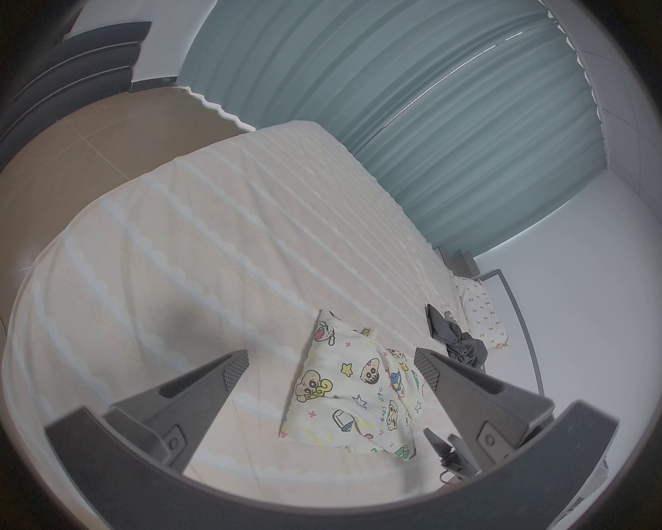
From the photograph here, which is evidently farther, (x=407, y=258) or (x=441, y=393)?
(x=407, y=258)

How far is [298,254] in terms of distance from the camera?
33.2 cm

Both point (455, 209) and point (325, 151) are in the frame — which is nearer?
point (325, 151)

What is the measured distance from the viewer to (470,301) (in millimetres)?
1210

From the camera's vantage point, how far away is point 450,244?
66.41 inches

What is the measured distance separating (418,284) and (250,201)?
679 mm

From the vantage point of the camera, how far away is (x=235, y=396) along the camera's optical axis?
0.15 metres

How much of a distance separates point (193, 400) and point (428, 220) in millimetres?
1804

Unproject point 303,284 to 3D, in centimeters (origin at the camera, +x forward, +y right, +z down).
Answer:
(30.6, -4.4, 3.3)

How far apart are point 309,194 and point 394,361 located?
431 mm

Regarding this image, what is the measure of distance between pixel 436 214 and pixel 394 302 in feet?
4.42

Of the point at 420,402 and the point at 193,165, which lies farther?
the point at 420,402

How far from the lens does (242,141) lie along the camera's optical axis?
0.38 meters

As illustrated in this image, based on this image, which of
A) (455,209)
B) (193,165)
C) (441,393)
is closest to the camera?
(441,393)

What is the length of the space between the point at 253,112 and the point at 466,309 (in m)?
2.31

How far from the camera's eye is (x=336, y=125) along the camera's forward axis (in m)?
1.09

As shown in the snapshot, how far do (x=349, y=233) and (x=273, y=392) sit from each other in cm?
41.3

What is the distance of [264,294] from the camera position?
0.25 m

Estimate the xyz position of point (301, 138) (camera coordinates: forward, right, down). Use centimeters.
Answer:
(61.4, -11.3, -50.0)

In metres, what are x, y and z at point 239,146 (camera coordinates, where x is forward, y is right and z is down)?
(0.358, -0.221, -0.289)

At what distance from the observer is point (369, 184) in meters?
0.90

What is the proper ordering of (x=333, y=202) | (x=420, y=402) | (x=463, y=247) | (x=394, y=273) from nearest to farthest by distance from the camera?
(x=420, y=402) < (x=333, y=202) < (x=394, y=273) < (x=463, y=247)

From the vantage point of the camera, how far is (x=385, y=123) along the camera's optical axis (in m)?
1.01
